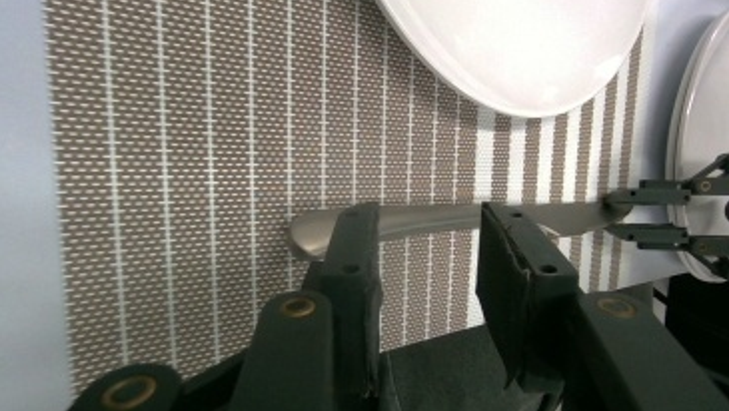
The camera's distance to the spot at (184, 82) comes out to 0.131 m.
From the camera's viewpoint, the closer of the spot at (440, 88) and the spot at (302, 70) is the spot at (302, 70).
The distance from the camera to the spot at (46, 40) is 0.114 m.
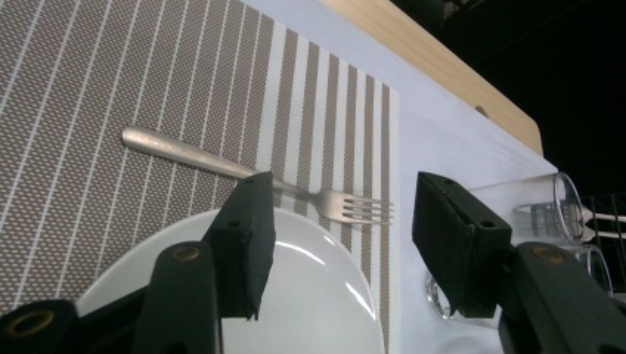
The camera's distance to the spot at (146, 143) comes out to 0.175 m.
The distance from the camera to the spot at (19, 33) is 0.154 m.
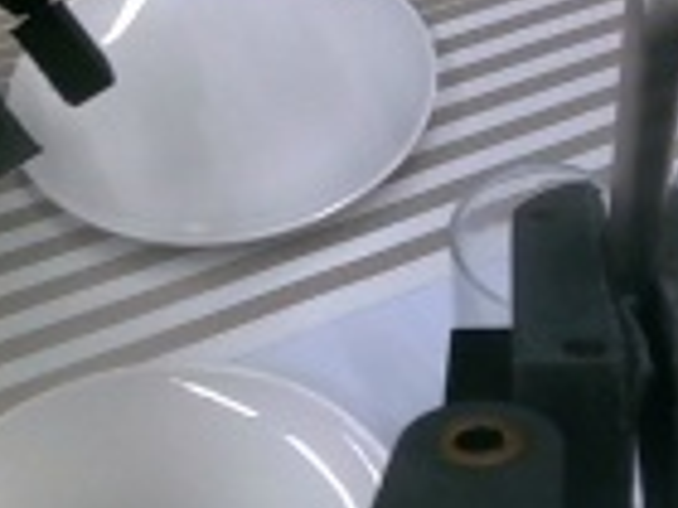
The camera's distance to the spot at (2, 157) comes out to 0.389 m.
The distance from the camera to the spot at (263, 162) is 0.510 m.
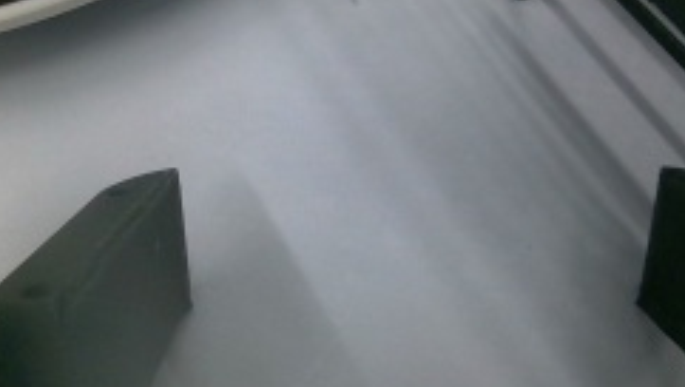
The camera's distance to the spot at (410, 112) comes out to 0.119 m.
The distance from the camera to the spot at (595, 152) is 0.113 m.
